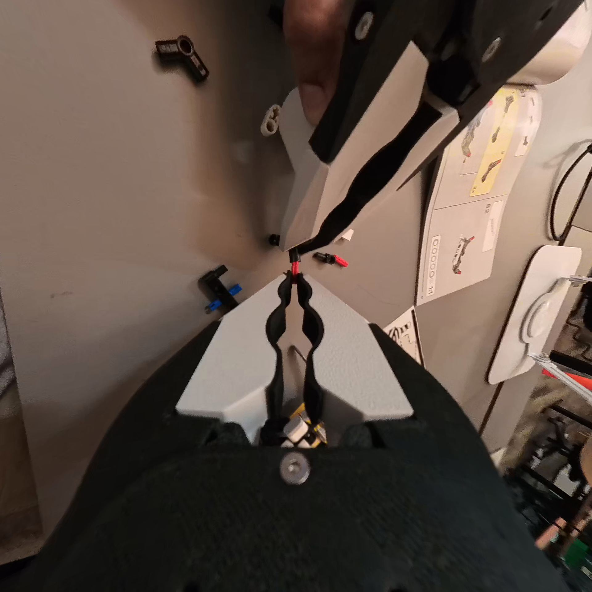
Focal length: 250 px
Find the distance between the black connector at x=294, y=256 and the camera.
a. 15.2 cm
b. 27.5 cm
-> a. 15.2 cm
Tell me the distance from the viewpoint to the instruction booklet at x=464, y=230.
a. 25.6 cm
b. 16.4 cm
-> a. 25.6 cm
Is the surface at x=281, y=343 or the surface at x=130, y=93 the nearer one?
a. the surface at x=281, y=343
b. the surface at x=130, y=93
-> b. the surface at x=130, y=93
